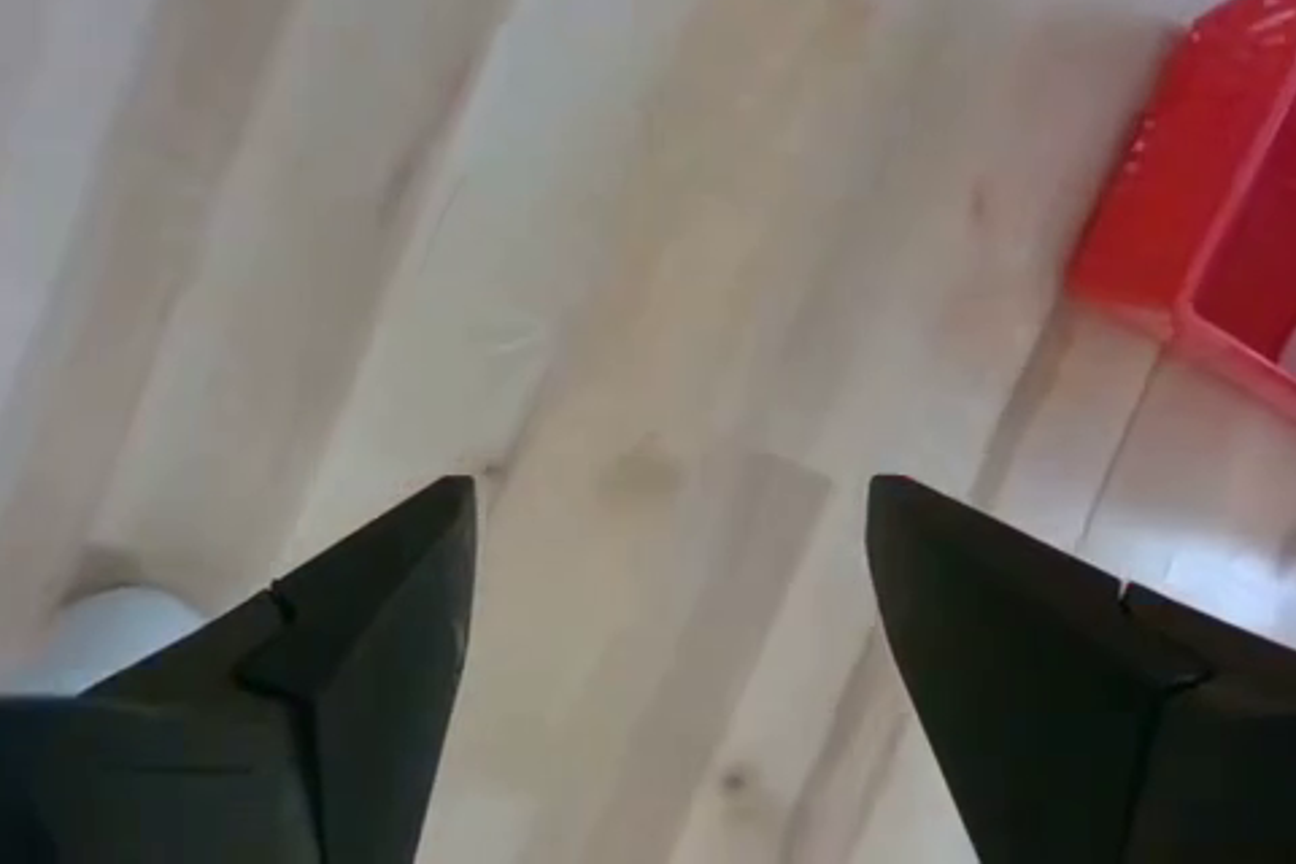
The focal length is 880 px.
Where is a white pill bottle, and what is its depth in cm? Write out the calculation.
Position in the image: (117, 635)
Edges: (12, 681), (174, 595)
Size in the image = sqrt((174 - 12)**2 + (681 - 595)**2) = 183 px
Actual size ~ 4.2 cm
Depth = focal length * actual size / size in the image = 880 * 4.2 / 183 = 20.2 cm
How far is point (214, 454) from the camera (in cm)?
21.4
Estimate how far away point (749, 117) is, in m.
0.232
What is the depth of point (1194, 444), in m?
0.279
